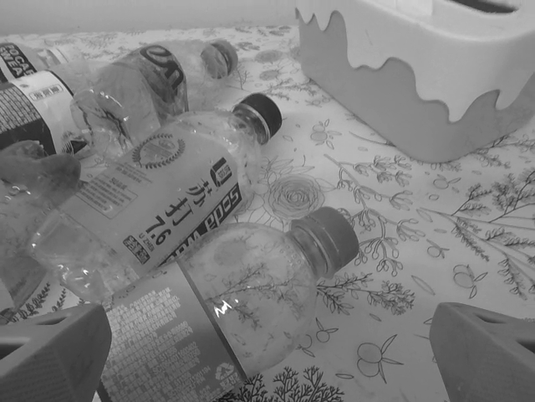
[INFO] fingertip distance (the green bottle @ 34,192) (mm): 150
